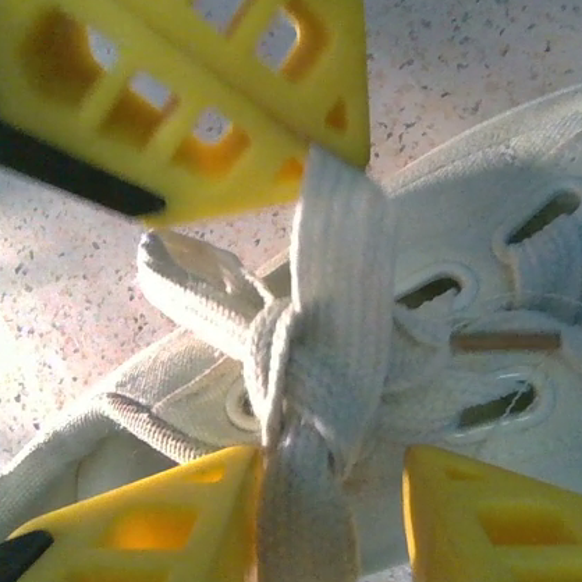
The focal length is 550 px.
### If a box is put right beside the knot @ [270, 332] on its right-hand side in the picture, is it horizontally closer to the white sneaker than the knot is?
Yes

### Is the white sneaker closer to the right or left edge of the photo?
Right

